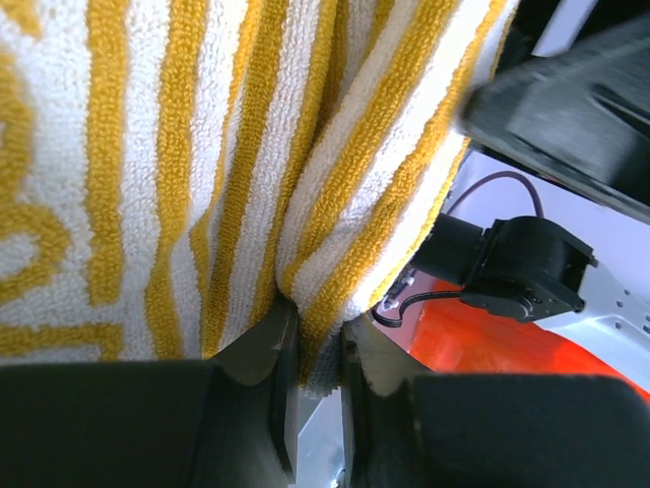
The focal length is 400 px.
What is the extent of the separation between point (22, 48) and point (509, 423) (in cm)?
7.9

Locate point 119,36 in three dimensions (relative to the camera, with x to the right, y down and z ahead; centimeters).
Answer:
(-3.7, -3.8, 7.0)

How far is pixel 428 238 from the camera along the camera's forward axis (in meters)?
0.368

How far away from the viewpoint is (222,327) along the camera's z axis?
0.136 m

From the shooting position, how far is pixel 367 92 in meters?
0.102

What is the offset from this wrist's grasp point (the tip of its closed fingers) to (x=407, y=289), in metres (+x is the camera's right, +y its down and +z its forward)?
(0.098, 0.030, 0.321)

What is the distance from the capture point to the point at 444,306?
73.8 centimetres

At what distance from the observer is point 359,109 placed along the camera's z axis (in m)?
0.104

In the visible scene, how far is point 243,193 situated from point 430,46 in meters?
0.062

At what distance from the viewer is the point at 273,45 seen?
9.8 centimetres

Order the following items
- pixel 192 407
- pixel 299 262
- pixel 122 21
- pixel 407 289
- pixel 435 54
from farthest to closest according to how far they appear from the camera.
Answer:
pixel 407 289 → pixel 299 262 → pixel 435 54 → pixel 122 21 → pixel 192 407

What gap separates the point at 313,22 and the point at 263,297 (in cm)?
8.0

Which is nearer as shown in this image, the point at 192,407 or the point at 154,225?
the point at 192,407

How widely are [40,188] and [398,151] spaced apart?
0.260 ft

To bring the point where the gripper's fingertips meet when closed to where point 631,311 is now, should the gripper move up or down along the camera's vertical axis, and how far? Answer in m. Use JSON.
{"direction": "down", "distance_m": 0.034}

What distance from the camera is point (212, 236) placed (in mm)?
116

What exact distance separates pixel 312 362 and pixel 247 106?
76mm

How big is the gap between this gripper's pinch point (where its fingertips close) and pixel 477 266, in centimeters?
24.6

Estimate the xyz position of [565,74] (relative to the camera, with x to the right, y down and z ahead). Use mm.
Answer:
(61, -44, 99)

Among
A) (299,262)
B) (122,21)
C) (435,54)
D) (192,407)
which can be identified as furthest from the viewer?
(299,262)

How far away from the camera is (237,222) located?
119 millimetres

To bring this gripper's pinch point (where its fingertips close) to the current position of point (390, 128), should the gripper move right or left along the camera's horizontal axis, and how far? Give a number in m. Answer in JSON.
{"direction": "right", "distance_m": 0.018}

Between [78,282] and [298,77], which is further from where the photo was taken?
[298,77]

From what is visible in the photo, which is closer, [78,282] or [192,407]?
[192,407]

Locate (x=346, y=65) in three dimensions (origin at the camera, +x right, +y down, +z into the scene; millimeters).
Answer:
(6, -52, 113)

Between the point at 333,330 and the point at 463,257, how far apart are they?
0.893ft

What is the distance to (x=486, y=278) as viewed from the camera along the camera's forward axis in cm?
34.4
